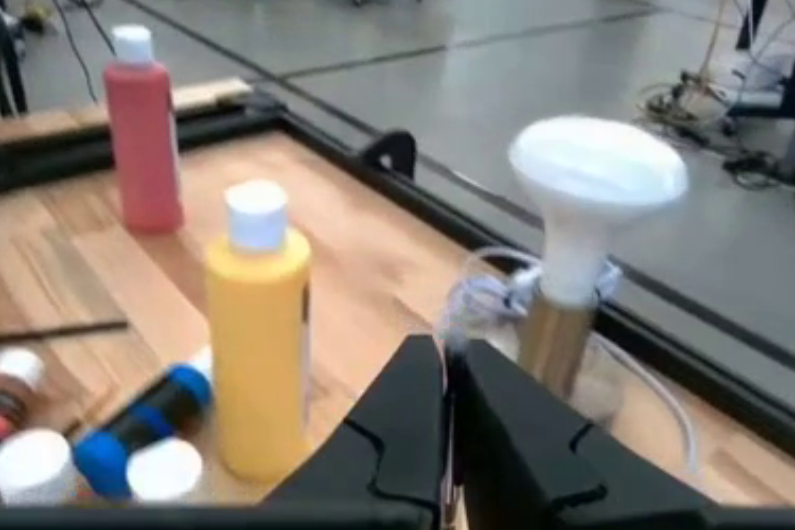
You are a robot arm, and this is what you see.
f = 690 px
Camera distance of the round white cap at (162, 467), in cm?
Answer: 25.6 centimetres
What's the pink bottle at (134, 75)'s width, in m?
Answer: 0.047 metres
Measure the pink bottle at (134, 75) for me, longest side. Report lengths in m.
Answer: 0.164 metres
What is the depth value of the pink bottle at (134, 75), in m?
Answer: 0.510 metres
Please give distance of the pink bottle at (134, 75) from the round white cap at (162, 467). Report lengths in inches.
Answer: 13.6 inches
